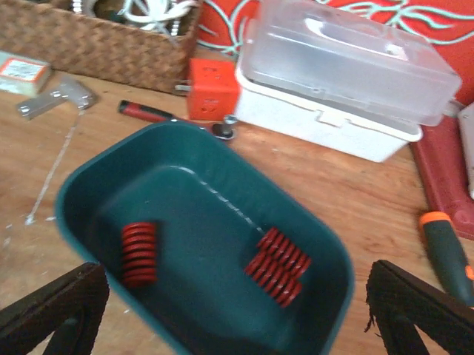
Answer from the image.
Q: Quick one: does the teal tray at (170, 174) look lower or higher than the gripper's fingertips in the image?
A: Higher.
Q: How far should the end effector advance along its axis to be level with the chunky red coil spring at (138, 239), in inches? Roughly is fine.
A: 5 inches.
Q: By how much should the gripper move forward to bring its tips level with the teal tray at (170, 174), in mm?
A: 224 millimeters.
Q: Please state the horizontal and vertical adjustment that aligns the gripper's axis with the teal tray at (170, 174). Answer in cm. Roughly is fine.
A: 8 centimeters left and 7 centimeters down.
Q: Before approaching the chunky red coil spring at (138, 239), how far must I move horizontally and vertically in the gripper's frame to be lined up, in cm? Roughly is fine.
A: 9 centimeters left and 9 centimeters down.
